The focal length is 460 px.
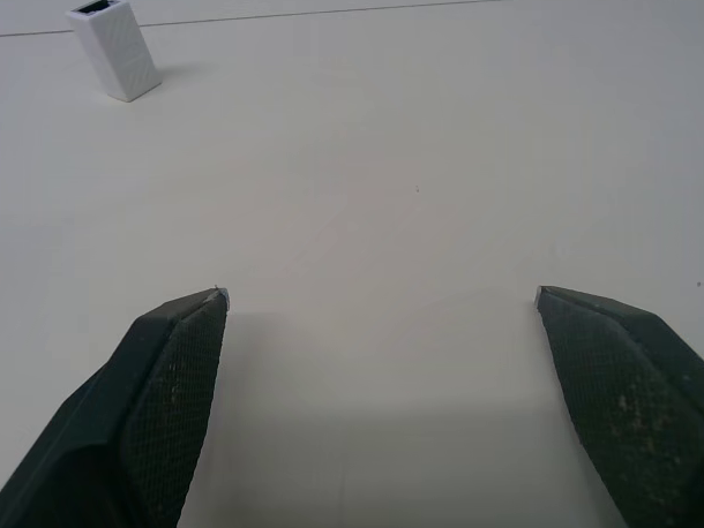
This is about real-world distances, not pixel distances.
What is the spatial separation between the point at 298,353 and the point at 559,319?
0.207 ft

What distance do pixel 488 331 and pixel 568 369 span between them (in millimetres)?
32

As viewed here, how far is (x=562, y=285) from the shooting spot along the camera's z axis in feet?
0.418

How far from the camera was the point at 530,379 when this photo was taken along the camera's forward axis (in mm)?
110

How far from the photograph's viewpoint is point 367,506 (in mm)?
96

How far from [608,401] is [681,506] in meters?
0.017

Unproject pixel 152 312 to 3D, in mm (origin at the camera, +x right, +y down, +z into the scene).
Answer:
(-34, 8, 79)

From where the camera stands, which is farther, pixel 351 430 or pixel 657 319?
pixel 351 430

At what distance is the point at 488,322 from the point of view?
12.1 centimetres

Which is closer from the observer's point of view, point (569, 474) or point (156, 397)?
point (156, 397)

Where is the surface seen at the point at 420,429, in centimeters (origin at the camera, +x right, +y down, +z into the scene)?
(1.6, 3.8, 10.5)

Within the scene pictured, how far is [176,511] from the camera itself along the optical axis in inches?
2.76

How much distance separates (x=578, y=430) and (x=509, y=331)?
0.038 meters

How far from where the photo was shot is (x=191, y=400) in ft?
0.253

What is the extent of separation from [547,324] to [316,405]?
5.6 cm

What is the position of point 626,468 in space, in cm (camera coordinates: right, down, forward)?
(4.2, 3.1, 7.0)

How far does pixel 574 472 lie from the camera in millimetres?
95

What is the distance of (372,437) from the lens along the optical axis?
0.344ft

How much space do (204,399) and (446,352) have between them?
0.199ft

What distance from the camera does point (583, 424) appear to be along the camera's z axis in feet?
0.269

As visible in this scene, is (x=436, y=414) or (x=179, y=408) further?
(x=436, y=414)
